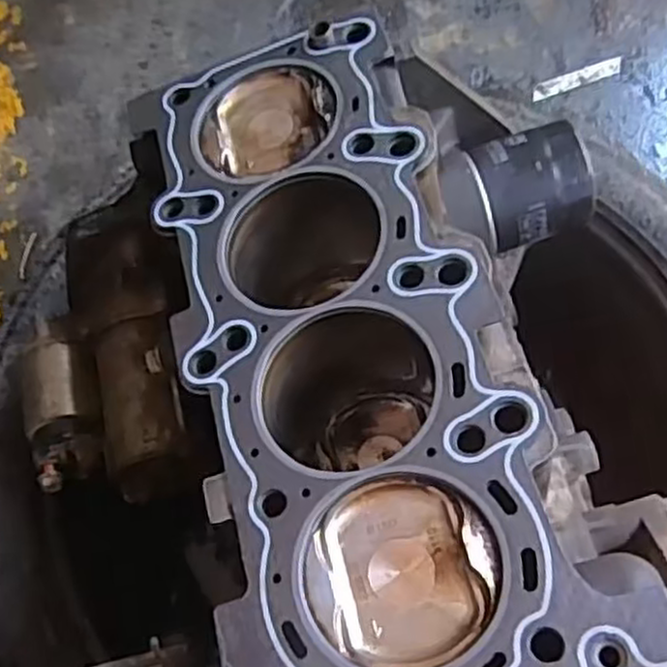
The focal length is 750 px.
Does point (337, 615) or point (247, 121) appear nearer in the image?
point (337, 615)

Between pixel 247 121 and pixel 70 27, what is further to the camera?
pixel 70 27

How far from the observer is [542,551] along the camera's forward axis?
0.862 feet

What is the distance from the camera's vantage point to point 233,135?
0.405 metres

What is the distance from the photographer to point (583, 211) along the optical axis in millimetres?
479

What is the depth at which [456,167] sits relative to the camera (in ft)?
1.537

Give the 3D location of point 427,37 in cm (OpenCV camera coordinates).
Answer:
(10.3, -32.5, 88.1)

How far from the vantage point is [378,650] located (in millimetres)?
262

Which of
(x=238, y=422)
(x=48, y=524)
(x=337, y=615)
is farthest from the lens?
(x=48, y=524)

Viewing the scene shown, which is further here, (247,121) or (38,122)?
(38,122)

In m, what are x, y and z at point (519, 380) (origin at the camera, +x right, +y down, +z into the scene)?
(0.073, 0.020, 0.298)

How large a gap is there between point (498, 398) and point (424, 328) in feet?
0.146

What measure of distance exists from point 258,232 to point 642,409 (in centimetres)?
38.3

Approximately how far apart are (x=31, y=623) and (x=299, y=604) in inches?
12.52

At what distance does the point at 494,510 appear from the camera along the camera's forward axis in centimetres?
27.4

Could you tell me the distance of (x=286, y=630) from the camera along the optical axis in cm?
26.9

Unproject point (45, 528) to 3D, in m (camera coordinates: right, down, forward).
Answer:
(-0.213, 0.144, 0.534)

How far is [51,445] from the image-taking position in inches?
18.83

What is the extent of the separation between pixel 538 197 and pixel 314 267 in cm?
14.5

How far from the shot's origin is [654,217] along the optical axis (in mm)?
609

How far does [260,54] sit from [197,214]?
4.02 inches

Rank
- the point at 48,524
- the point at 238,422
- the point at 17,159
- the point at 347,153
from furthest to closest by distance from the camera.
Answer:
the point at 17,159 > the point at 48,524 > the point at 347,153 > the point at 238,422

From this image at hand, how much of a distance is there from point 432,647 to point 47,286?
0.467 metres
